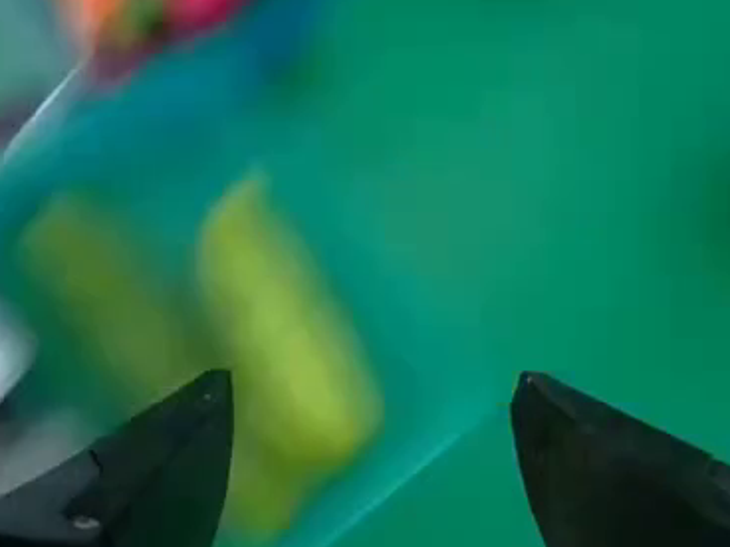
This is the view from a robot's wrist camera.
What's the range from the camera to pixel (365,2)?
~36.7 cm
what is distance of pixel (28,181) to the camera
~26.4 cm
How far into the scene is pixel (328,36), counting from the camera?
~35.6 cm
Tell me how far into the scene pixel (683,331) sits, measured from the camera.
~35.3 cm
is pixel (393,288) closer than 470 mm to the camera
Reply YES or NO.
YES
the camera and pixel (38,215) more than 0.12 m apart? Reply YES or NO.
YES
